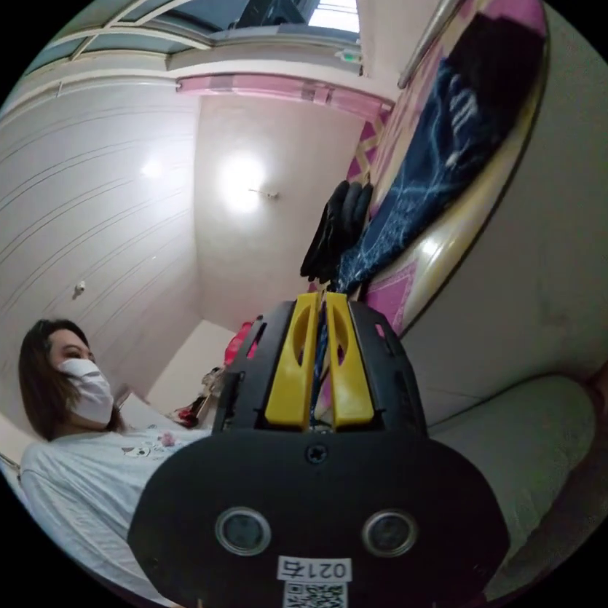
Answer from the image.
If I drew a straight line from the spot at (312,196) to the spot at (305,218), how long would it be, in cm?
Roughly 28.5 centimetres in a straight line.
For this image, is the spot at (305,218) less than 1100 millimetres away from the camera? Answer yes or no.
No.
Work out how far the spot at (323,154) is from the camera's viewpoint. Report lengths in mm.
I'd estimate 1768 millimetres.
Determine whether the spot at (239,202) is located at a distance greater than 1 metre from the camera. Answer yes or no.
Yes.
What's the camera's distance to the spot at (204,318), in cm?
Close to 418.3 centimetres.
